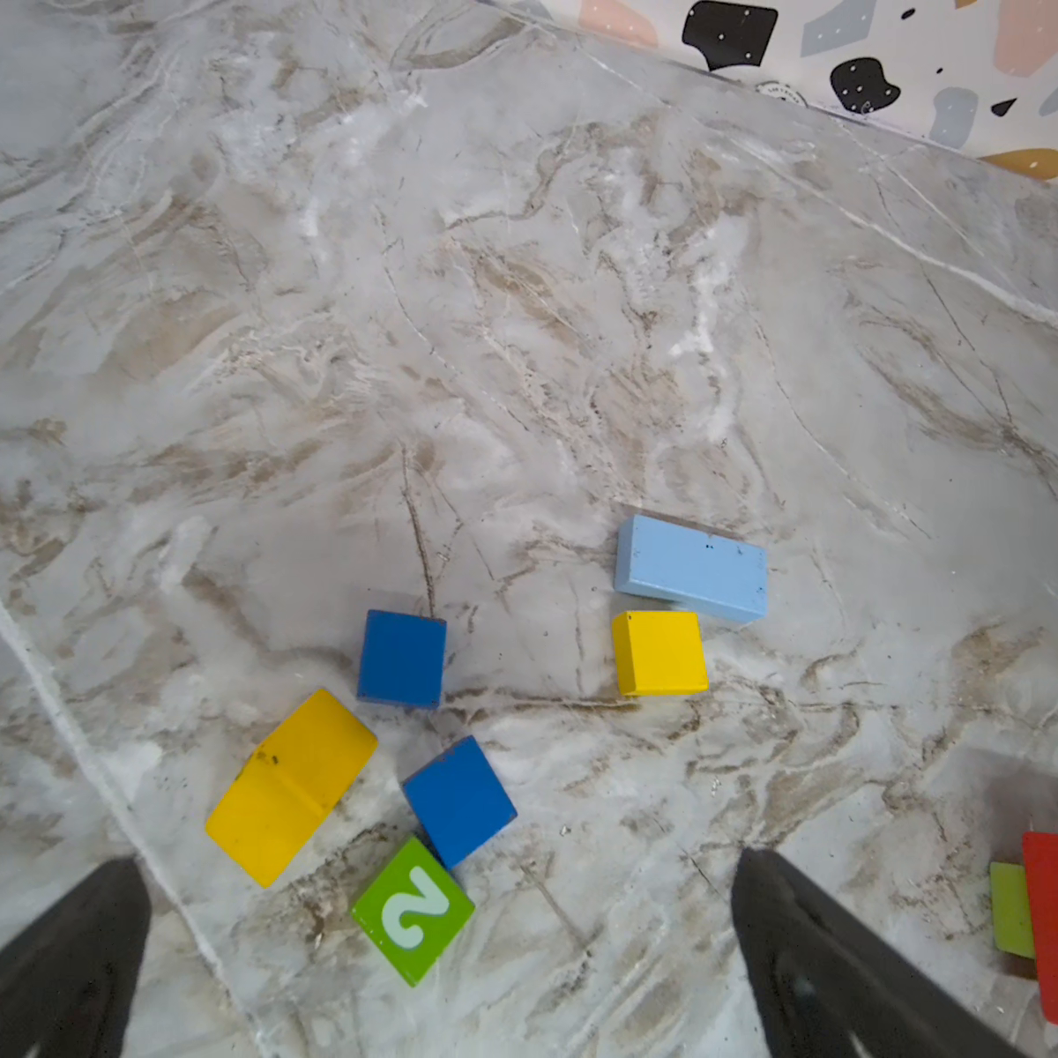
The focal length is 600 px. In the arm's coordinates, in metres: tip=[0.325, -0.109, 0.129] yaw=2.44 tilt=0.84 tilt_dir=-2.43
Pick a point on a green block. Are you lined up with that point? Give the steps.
Green block: pixel (411, 912)
Going straight down, the gripper lands at: (380, 844)
Gap right in the image ≈ 0.009 m
Gap up in the image ≈ -0.019 m
Image right, in the arm's axes = (cos(yaw), sin(yaw)) = (cos(2.44), sin(2.44)) = (-0.764, 0.645)
Image up, in the arm's axes = (-sin(yaw), cos(yaw)) = (-0.645, -0.764)
Move = gap right × image right + gap up × image up = 0.009 × (-0.764, 0.645) + (-0.019) × (-0.645, -0.764) = (0.005, 0.020) m
Goal = tip + move = (0.325, -0.109) + (0.005, 0.020) = (0.330, -0.089) m
Length of the move = √(0.005² + 0.020²) = 0.021 m
Lined up (within 0.02 m)? 0.021 ≥ 0.02, so no
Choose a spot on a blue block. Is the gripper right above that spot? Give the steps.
Blue block: pixel (693, 567)
Going straight down, the gripper lands at: (380, 844)
Gap right in the image ≈ 0.126 m
Gap up in the image ≈ 0.096 m
Image right, in the arm's axes = (cos(yaw), sin(yaw)) = (cos(2.44), sin(2.44)) = (-0.764, 0.645)
Image up, in the arm's axes = (-sin(yaw), cos(yaw)) = (-0.645, -0.764)
Move = gap right × image right + gap up × image up = 0.126 × (-0.764, 0.645) + 0.096 × (-0.645, -0.764) = (-0.158, 0.008) m
Goal = tip + move = (0.325, -0.109) + (-0.158, 0.008) = (0.167, -0.101) m
Length of the move = √((-0.158)² + 0.008²) = 0.158 m
Lined up (within 0.02 m)? 0.158 ≥ 0.02, so no
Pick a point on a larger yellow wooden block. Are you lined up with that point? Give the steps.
Larger yellow wooden block: pixel (299, 773)
Going straight down, the gripper lands at: (380, 844)
Gap right in the image ≈ -0.028 m
Gap up in the image ≈ 0.021 m
Image right, in the arm's axes = (cos(yaw), sin(yaw)) = (cos(2.44), sin(2.44)) = (-0.764, 0.645)
Image up, in the arm's axes = (-sin(yaw), cos(yaw)) = (-0.645, -0.764)
Move = gap right × image right + gap up × image up = -0.028 × (-0.764, 0.645) + 0.021 × (-0.645, -0.764) = (0.008, -0.034) m
Goal = tip + move = (0.325, -0.109) + (0.008, -0.034) = (0.333, -0.143) m
Length of the move = √(0.008² + (-0.034)²) = 0.035 m
Lined up (within 0.02 m)? 0.035 ≥ 0.02, so no
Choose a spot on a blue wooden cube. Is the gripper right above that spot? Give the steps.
Blue wooden cube: pixel (405, 641)
Going straight down, the gripper lands at: (380, 844)
Gap right in the image ≈ 0.006 m
Gap up in the image ≈ 0.064 m
Image right, in the arm's axes = (cos(yaw), sin(yaw)) = (cos(2.44), sin(2.44)) = (-0.764, 0.645)
Image up, in the arm's axes = (-sin(yaw), cos(yaw)) = (-0.645, -0.764)
Move = gap right × image right + gap up × image up = 0.006 × (-0.764, 0.645) + 0.064 × (-0.645, -0.764) = (-0.046, -0.045) m
Goal = tip + move = (0.325, -0.109) + (-0.046, -0.045) = (0.279, -0.154) m
Length of the move = √((-0.046)² + (-0.045)²) = 0.064 m
Lined up (within 0.02 m)? 0.064 ≥ 0.02, so no
